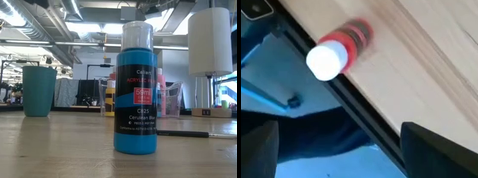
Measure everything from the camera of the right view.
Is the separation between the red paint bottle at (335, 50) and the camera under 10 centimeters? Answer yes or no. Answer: no
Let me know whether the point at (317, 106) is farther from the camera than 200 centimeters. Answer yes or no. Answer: no
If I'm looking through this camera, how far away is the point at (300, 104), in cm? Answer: roughly 136.4 centimeters
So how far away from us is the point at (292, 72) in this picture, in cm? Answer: roughly 130.2 centimeters
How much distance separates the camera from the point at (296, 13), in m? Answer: roughly 0.303 meters
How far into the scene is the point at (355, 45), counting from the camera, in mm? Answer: roughly 229 millimeters
